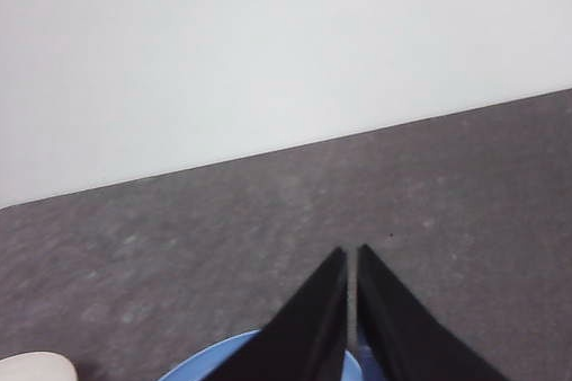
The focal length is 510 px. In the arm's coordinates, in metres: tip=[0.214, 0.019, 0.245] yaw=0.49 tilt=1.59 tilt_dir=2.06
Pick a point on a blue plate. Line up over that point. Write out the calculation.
Blue plate: pixel (196, 368)
Going straight down, the gripper lands: below the picture
Offset right in the picture ≈ -0.193 m
Offset up in the picture ≈ 0.220 m
Picture right, in the arm's axes = (cos(yaw), sin(yaw)) = (cos(0.49), sin(0.49)) = (0.882, 0.471)
Picture up, in the arm's axes = (-sin(yaw), cos(yaw)) = (-0.471, 0.882)
Move = offset right × picture right + offset up × picture up = -0.193 × (0.882, 0.471) + 0.220 × (-0.471, 0.882) = (-0.274, 0.103) m
New position = tip + move = (0.214, 0.019) + (-0.274, 0.103) = (-0.060, 0.122) m
Distance to move = √((-0.274)² + 0.103²) = 0.293 m
Lined up to begin with (within 0.02 m)? 0.293 ≥ 0.02, so no
